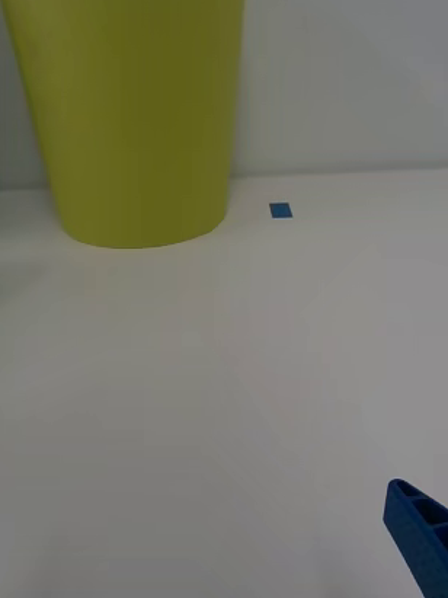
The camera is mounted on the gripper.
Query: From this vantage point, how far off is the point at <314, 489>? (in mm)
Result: around 257 mm
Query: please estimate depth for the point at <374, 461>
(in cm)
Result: around 27.2 cm
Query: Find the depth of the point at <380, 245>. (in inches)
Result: around 19.0 in
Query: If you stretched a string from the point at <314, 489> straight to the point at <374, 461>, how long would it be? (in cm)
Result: around 3.5 cm
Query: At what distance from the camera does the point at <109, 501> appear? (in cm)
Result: around 24.9 cm
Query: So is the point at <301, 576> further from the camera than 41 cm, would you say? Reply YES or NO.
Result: NO
